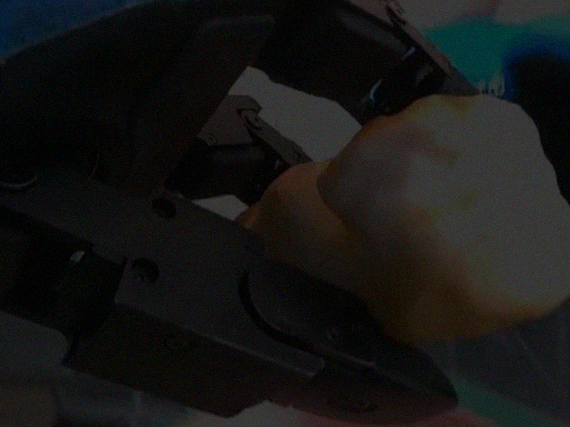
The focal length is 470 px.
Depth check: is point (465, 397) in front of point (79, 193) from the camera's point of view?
No.
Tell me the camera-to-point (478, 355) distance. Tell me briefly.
The camera sees point (478, 355) at a depth of 128.6 centimetres.
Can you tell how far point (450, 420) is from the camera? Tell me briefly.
From the viewpoint of this photo, point (450, 420) is 27.4 centimetres away.
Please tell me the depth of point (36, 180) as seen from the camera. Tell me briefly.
Point (36, 180) sits 6.0 centimetres from the camera.
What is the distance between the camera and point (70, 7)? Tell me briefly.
From the lens, point (70, 7) is about 5.2 centimetres away.
